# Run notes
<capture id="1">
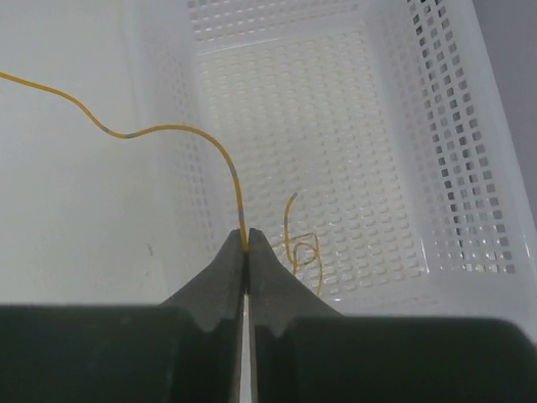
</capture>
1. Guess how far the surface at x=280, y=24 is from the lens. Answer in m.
0.398 m.
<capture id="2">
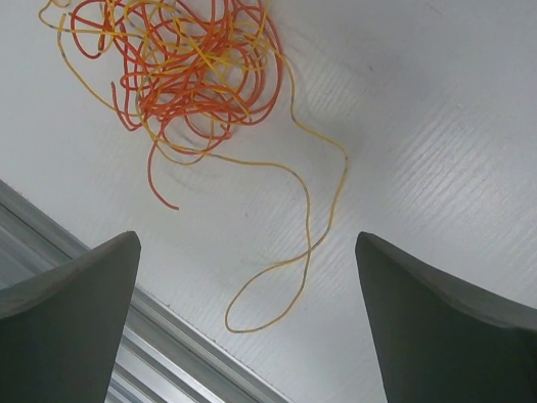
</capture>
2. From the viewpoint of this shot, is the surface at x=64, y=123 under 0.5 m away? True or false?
True.
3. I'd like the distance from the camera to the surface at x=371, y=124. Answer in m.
0.241 m.
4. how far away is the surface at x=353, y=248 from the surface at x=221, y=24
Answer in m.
0.164 m.
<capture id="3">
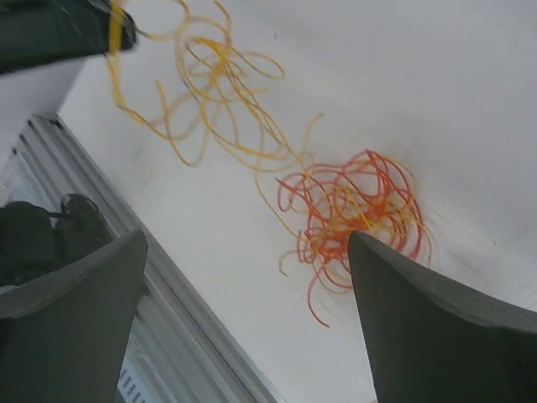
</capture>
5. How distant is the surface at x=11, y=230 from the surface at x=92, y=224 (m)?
0.119 m.
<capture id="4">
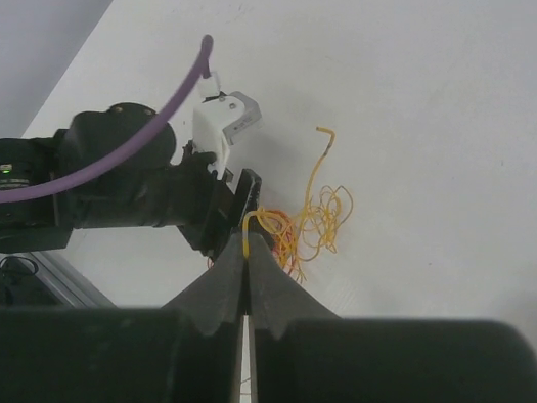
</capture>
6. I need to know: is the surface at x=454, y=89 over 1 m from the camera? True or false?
False.
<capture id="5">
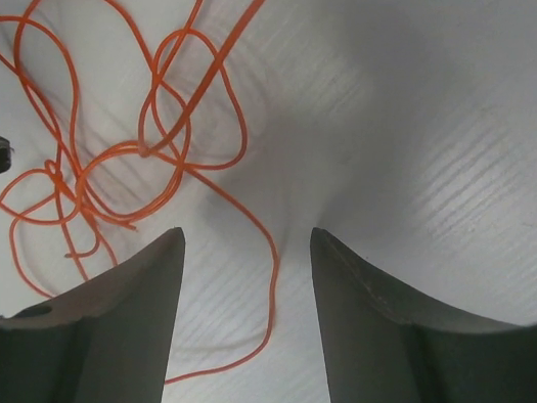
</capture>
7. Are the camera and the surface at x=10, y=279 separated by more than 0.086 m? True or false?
True.
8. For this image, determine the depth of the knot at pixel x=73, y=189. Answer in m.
0.175 m.
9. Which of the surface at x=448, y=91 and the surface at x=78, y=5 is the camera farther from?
The surface at x=78, y=5.
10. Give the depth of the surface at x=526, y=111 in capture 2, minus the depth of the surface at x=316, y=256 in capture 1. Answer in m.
-0.166 m.
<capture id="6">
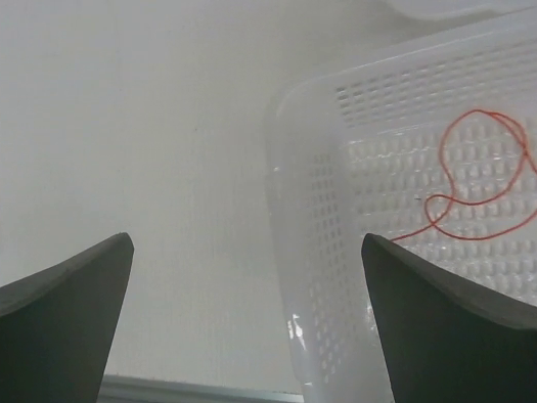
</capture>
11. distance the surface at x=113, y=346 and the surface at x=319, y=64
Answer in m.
0.359 m.
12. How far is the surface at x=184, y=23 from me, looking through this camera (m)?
0.385 m.
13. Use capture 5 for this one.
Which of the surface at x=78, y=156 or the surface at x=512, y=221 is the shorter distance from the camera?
The surface at x=512, y=221.
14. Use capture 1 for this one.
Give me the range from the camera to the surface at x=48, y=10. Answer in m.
0.406 m.
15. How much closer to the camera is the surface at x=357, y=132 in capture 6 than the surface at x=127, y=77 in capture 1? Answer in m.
0.061 m.
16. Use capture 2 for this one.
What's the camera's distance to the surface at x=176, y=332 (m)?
0.312 m.
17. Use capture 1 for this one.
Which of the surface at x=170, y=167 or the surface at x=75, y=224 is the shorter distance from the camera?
The surface at x=170, y=167.
